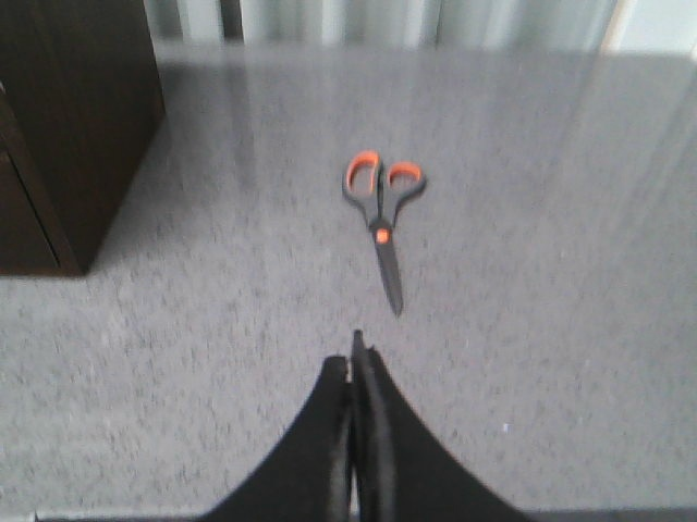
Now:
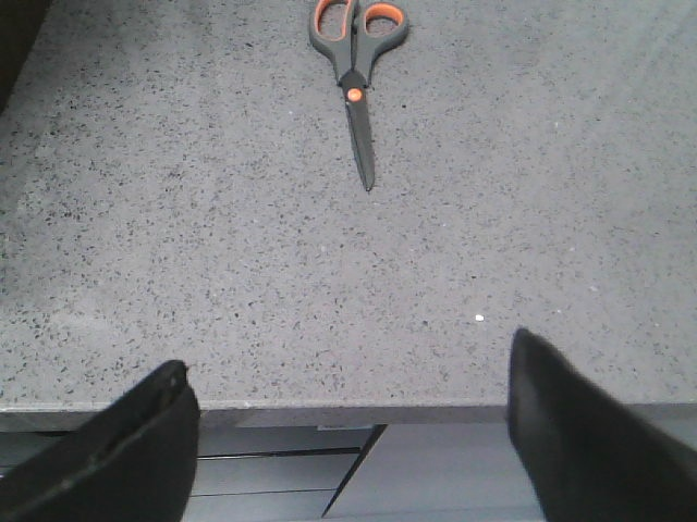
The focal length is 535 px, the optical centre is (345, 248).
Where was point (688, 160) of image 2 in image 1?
[689, 280]
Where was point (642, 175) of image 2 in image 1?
[646, 295]
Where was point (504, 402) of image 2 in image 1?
[535, 509]
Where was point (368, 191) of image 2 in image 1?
[397, 316]
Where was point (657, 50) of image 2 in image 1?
[648, 187]
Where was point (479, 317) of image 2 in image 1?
[505, 426]
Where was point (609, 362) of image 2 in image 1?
[633, 468]
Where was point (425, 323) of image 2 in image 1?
[455, 433]
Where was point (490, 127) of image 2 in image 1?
[502, 258]
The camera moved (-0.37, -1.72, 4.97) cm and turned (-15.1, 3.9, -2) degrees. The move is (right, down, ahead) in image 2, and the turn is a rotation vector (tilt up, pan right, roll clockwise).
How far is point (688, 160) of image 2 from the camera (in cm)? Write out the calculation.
Same point in image 1: (689, 280)
Lens distortion: small
Without the rotation = (689, 280) rotated by (15.1, -3.9, 2) degrees = (646, 150)
Disparity in x = 646 - 688 = -42 px
Pixels from centre = 646 - 345 = 301 px
Depth = (focal length * move right - pixels from centre * move ahead) / disparity = (535 * (-0.37) - 301 * 4.97) / (-42) = (-197.95 - 1495.97) / (-42) = -1693.92 / (-42) = 40.3 cm
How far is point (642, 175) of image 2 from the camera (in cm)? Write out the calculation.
Same point in image 1: (646, 295)
Lens distortion: small
Without the rotation = (646, 295) rotated by (15.1, -3.9, 2) degrees = (603, 163)
Disparity in x = 603 - 642 = -39 px
Pixels from centre = 603 - 345 = 258 px
Depth = (focal length * move right - pixels from centre * move ahead) / disparity = (535 * (-0.37) - 258 * 4.97) / (-39) = (-197.95 - 1282.26) / (-39) = -1480.21 / (-39) = 38.0 cm
